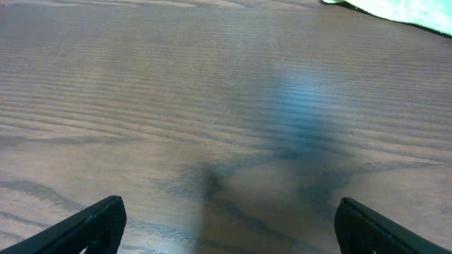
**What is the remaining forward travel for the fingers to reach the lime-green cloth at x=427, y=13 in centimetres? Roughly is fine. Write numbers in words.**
twenty centimetres

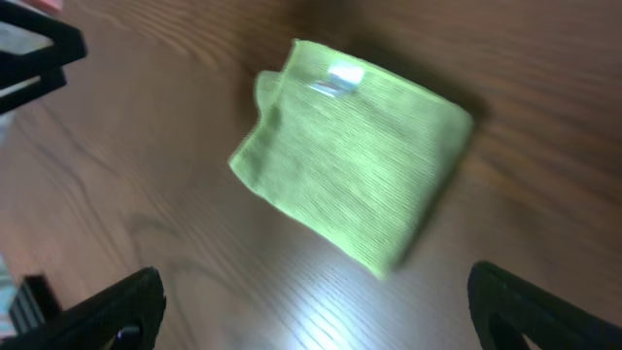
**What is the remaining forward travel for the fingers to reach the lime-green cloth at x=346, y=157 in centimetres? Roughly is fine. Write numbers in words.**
thirteen centimetres

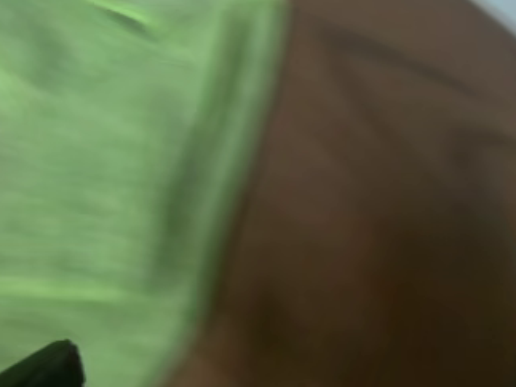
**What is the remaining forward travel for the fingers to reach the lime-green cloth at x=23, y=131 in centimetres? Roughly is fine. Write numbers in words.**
thirteen centimetres

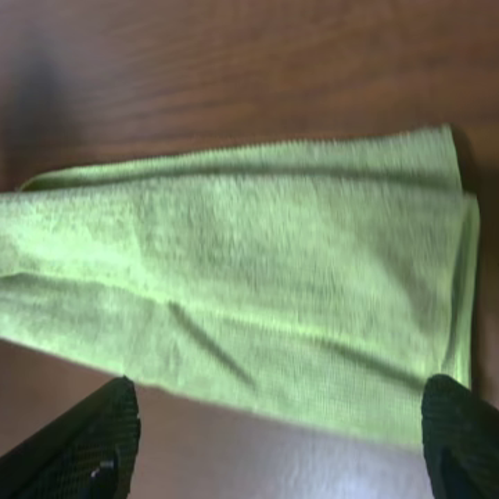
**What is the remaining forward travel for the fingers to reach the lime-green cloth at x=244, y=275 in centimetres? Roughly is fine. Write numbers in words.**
eleven centimetres

